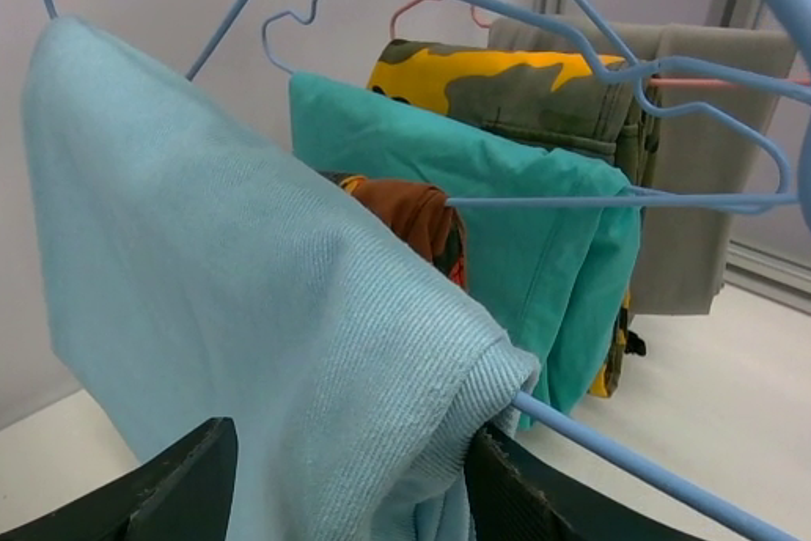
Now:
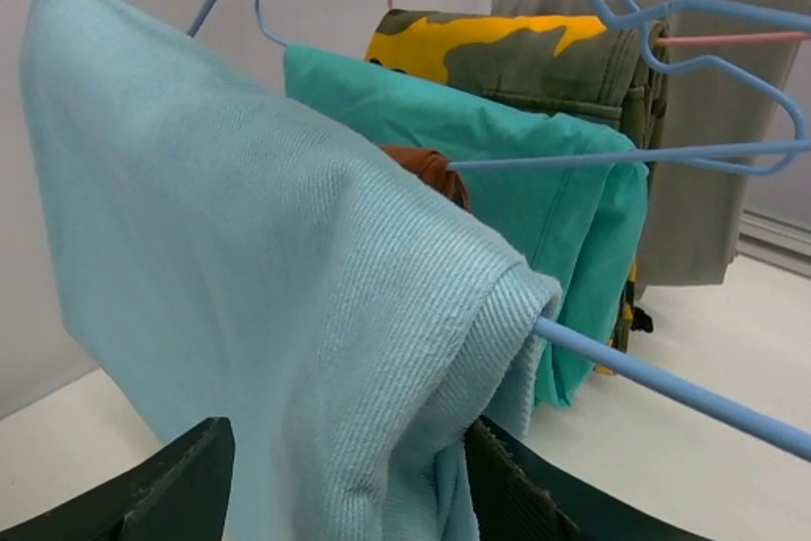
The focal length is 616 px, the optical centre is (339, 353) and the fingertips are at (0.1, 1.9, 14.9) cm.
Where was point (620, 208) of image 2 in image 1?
[614, 239]
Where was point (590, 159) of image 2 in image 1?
[584, 202]
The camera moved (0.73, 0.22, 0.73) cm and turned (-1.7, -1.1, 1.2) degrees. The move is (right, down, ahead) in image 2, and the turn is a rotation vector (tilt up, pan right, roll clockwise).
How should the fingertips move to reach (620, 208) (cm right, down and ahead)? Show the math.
Same point in image 1: (614, 239)
Lens distortion: small
Without the rotation = (614, 239) rotated by (1.7, 1.1, -1.2) degrees = (627, 213)
Shift in x = 627 - 620 = 7 px, too small to triangulate
Estimated depth ≈ 33.5 cm
Right of the camera ≈ 15.4 cm
Down from the camera ≈ -8.0 cm
From the fingertips = (right, down, depth) - fingertips = (15.4, -8.0, 33.5) - (0.1, 1.9, 14.9) = (15.3, -9.9, 18.6) cm
Would the fingertips close on that exact spot? no
